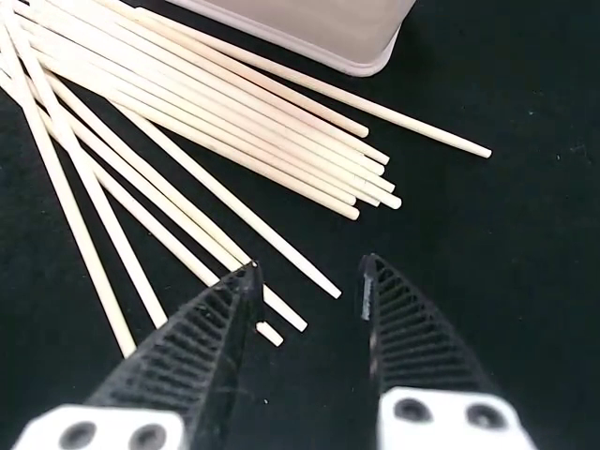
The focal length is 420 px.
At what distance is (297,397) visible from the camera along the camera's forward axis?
183 mm

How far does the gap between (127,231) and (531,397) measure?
0.649ft

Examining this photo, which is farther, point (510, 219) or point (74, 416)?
point (510, 219)

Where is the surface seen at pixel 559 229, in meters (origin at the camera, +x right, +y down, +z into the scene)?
(0.133, 0.005, 0.215)

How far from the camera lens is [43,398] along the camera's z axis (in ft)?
0.563

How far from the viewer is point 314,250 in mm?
198

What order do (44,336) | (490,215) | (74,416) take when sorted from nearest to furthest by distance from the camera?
(74,416) → (44,336) → (490,215)

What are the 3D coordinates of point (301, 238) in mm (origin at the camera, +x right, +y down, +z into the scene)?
(3, 9, 199)

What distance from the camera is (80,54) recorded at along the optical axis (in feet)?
0.659

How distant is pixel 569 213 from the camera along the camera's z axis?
0.714 ft

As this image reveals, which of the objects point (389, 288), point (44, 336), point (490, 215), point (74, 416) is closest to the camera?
point (74, 416)

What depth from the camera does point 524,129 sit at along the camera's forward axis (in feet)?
0.738

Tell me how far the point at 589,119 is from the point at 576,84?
2.1 cm

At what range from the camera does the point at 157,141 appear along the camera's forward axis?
198 millimetres

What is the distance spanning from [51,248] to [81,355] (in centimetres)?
4.7

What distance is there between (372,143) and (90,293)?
0.147 m

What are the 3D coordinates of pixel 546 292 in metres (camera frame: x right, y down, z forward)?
(0.122, 0.035, 0.207)

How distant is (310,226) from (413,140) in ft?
0.231

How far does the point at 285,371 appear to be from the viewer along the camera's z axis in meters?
0.185

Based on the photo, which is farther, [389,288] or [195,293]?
[195,293]

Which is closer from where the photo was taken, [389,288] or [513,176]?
[389,288]

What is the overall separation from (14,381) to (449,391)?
0.171 meters

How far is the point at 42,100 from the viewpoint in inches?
7.59
